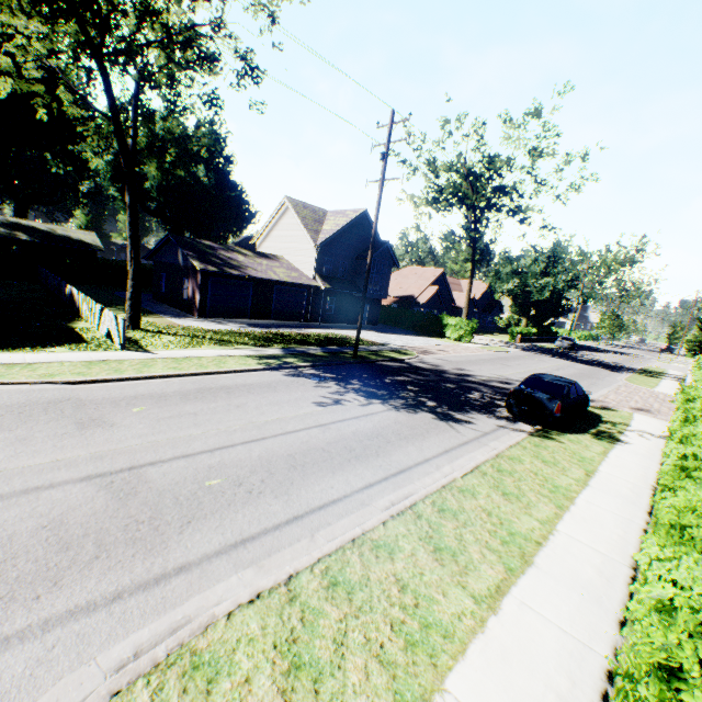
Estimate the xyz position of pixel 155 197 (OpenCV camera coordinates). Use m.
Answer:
(-29.13, -22.76, 52.22)

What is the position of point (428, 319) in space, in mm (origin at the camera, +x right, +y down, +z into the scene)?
(8248, -3334, 37438)

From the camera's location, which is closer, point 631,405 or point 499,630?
point 499,630

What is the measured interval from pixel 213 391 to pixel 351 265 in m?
26.1

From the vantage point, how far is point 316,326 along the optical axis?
30.6 metres

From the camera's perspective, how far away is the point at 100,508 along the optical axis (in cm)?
525

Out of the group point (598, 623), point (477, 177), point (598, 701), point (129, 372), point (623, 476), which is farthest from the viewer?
point (477, 177)

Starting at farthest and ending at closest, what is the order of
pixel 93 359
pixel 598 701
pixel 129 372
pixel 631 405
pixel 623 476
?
1. pixel 631 405
2. pixel 93 359
3. pixel 129 372
4. pixel 623 476
5. pixel 598 701

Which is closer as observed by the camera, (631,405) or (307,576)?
(307,576)

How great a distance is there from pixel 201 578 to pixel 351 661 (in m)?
2.06

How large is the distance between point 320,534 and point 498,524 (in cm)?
315

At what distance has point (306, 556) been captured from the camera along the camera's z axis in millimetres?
4801

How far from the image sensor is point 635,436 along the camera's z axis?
12602mm

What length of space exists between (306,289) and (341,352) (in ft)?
44.2

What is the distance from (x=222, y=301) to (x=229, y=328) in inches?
182

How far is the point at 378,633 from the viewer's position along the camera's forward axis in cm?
388

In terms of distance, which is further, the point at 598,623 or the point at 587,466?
the point at 587,466

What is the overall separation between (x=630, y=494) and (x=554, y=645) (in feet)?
18.8

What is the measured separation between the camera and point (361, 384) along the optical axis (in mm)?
14227

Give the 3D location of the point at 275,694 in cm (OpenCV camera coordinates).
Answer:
(-68, 310, 316)

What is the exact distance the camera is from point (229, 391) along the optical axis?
11148mm

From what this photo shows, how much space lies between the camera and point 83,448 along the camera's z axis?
22.1 ft

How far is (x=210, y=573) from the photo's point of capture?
4.45 m
